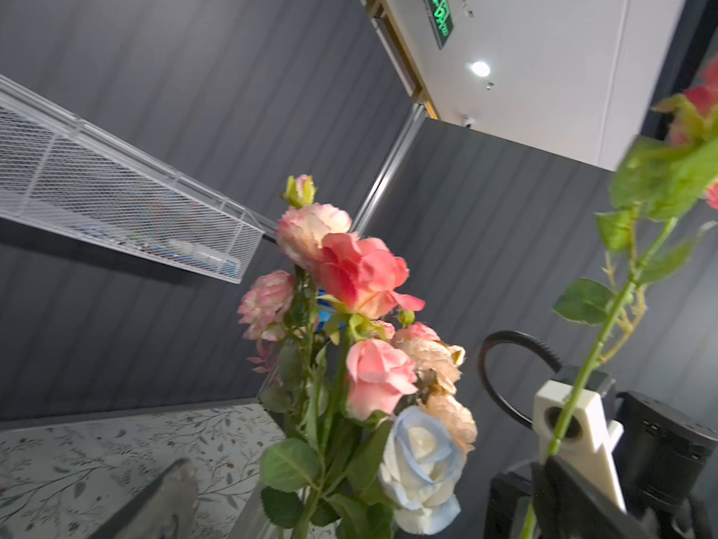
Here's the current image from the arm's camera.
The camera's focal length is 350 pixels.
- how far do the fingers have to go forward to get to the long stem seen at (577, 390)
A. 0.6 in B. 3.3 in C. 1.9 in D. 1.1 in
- B. 3.3 in
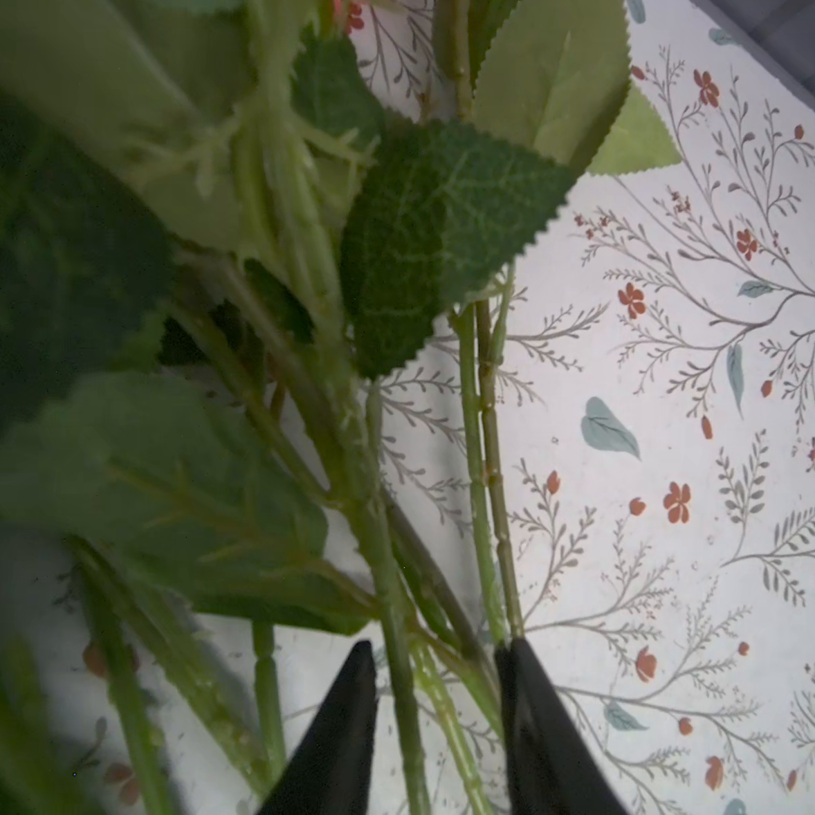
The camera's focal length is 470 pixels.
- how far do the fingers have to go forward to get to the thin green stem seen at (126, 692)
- 0.3 in.
